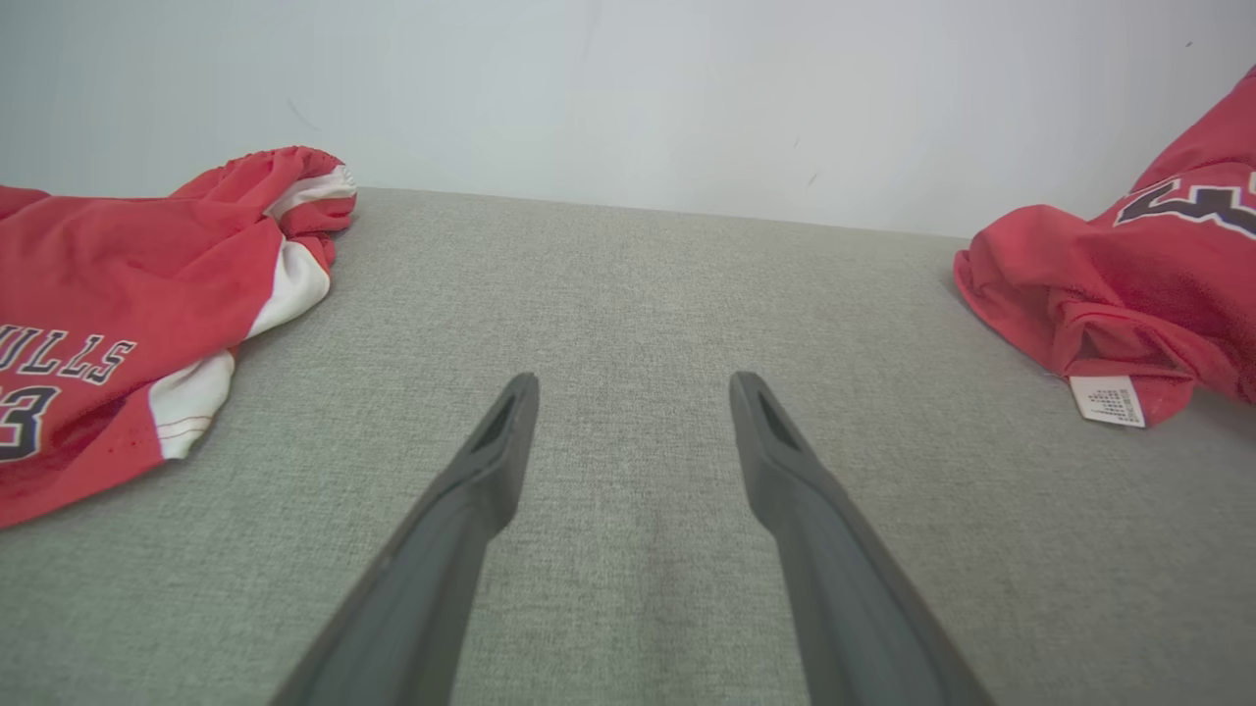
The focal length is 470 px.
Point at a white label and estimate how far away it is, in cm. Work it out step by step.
Position in the image: (1105, 395)
Opposite edges: (1077, 402), (1139, 401)
Apparent size = sqrt((1139 - 1077)**2 + (402 - 401)**2) = 62 px
True size ~ 2.9 cm
Distance = focal length * true size / apparent size = 470 * 2.9 / 62 = 22.0 cm
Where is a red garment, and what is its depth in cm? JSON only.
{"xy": [1119, 292], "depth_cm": 22.7}
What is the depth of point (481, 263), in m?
0.286
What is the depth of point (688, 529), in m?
0.164
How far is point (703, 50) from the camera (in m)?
0.475
